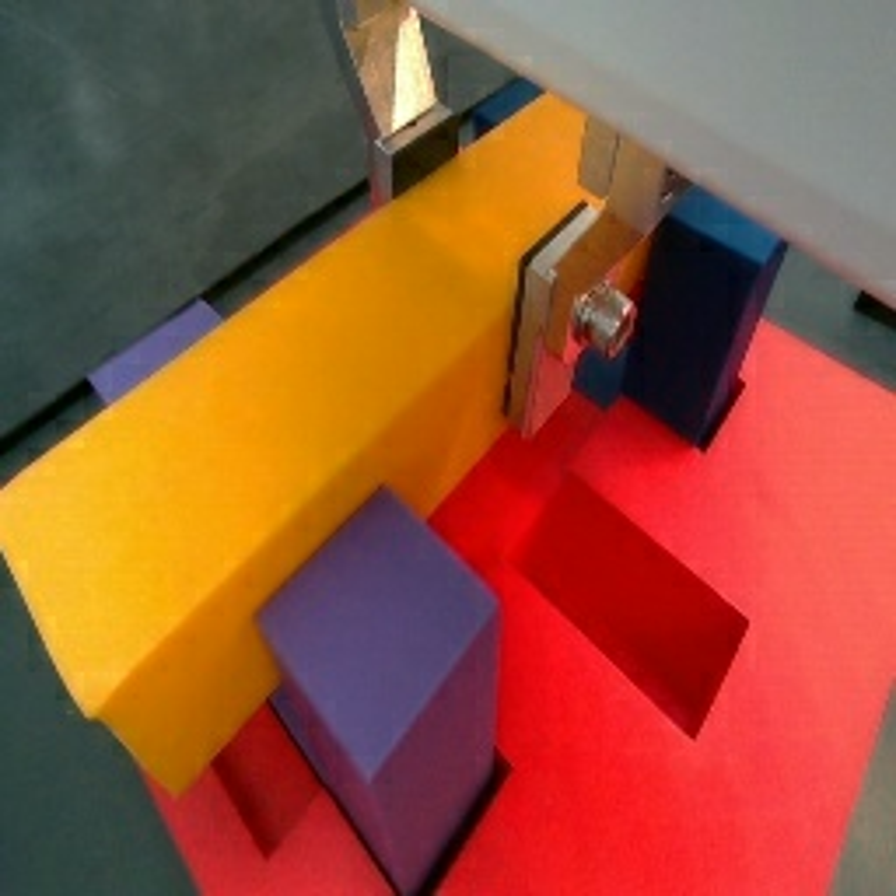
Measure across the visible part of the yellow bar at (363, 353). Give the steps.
Actual size ≈ 14.5 cm
Edge pixels: (61, 674), (579, 124)
Size in the image = sqrt((579 - 61)^2 + (674 - 124)^2) = 756 px
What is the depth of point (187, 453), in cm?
9.4
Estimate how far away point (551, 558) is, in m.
0.200
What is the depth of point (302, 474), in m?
0.092
